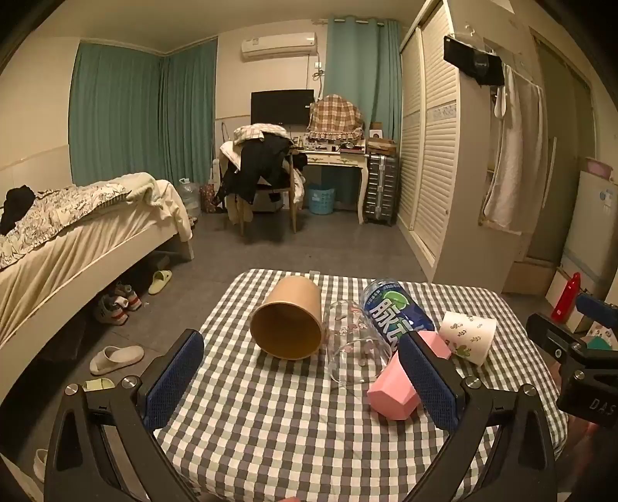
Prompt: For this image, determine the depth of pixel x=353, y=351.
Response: Around 29.0 cm.

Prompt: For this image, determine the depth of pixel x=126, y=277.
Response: Around 123.0 cm.

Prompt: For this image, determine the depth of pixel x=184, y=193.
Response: Around 230.2 cm.

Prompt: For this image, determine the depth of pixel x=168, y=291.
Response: Around 122.5 cm.

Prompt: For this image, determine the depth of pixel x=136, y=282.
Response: Around 128.3 cm.

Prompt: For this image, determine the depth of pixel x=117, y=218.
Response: Around 87.8 cm.

